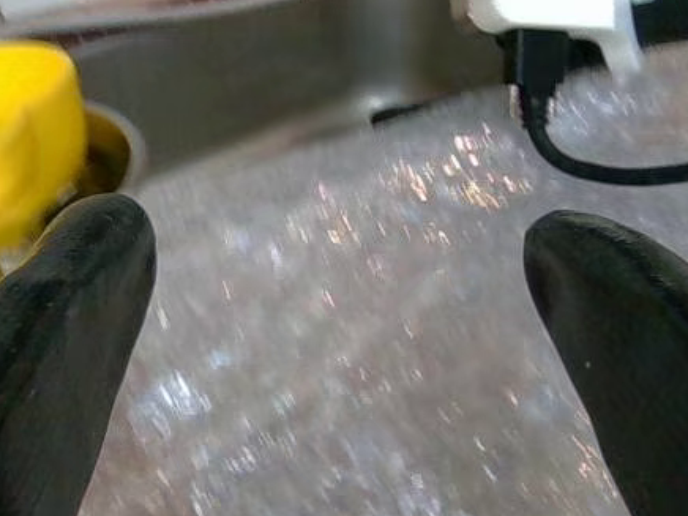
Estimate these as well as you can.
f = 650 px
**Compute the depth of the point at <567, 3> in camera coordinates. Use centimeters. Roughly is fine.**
19 cm from the camera.

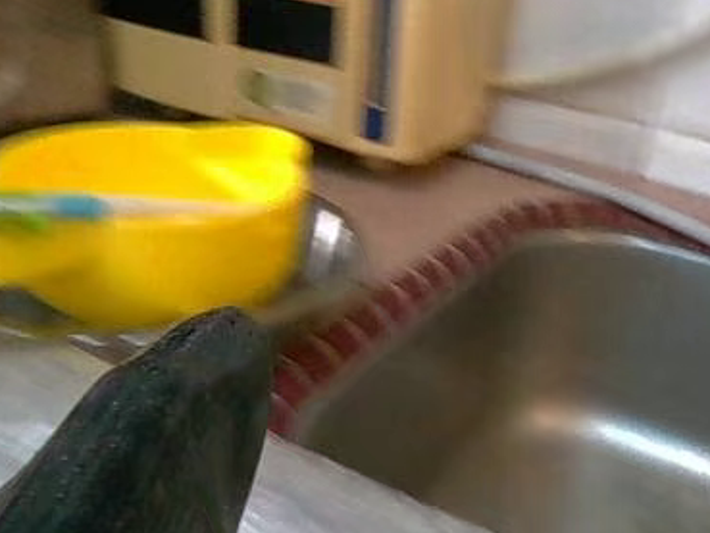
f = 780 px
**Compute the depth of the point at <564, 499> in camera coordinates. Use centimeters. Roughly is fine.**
45 cm from the camera.

